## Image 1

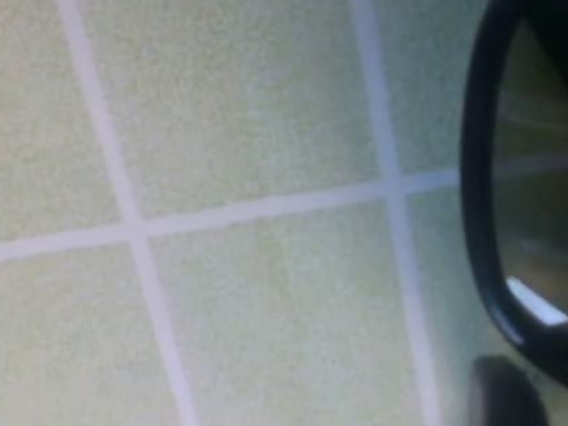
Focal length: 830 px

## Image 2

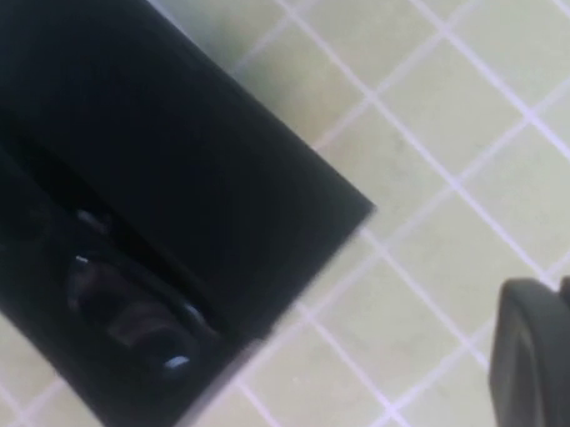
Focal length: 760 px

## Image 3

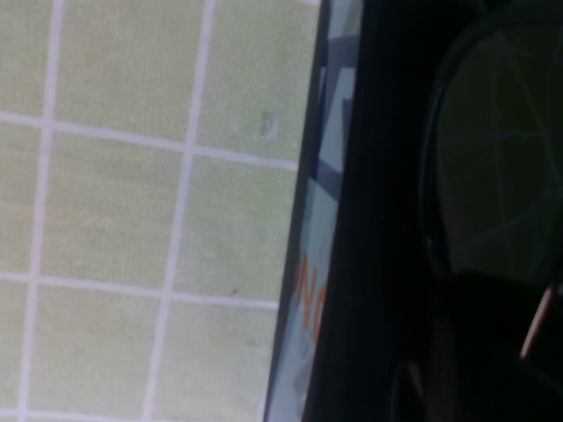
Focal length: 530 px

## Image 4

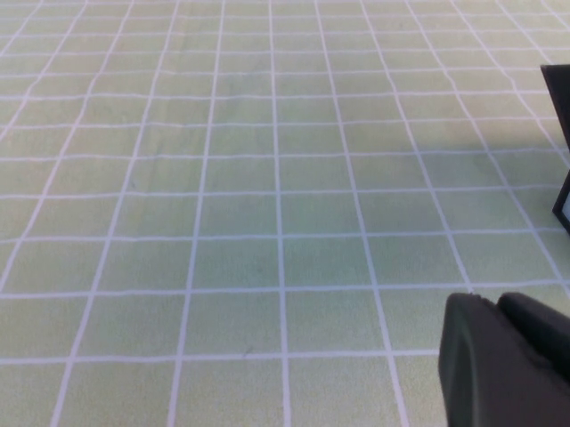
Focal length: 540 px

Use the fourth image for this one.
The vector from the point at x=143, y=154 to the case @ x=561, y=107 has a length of 25.9 cm.
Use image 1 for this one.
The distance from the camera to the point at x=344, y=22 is 12.3 cm.
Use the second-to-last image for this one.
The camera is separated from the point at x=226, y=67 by 16.4 cm.
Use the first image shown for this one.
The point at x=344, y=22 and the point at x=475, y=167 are 2.9 cm apart.
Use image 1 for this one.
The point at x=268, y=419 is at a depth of 14.1 cm.
